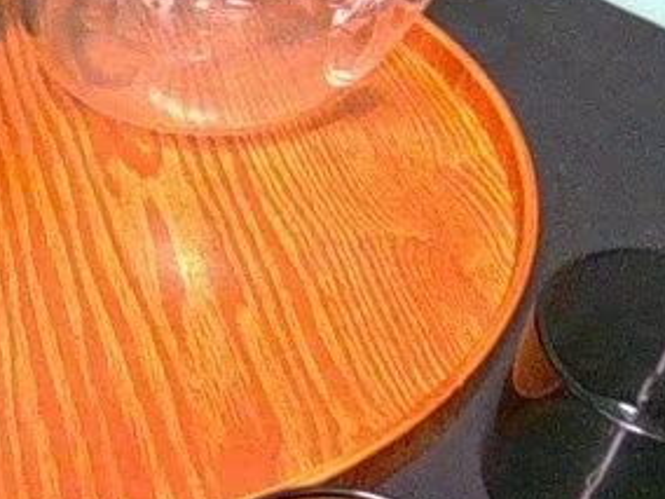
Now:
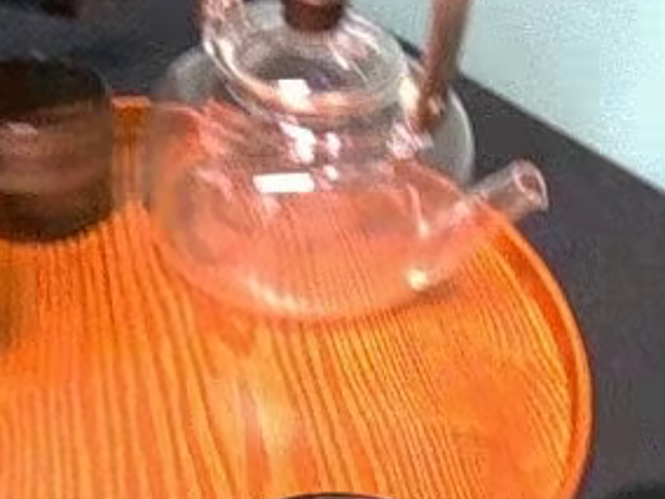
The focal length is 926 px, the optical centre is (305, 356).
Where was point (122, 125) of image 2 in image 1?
out of view
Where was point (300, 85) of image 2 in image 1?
out of view
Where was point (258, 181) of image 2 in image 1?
out of view
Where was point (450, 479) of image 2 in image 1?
[389, 286]
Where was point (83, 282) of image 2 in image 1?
out of view
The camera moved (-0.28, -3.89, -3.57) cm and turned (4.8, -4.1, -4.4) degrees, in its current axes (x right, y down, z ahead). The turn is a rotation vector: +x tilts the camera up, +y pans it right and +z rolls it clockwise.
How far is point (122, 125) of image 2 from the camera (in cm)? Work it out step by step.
In image 1: out of view, so can't triangulate
Depth ~ 47.2 cm
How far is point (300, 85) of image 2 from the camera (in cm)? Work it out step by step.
In image 1: out of view, so can't triangulate
Depth ~ 34.9 cm
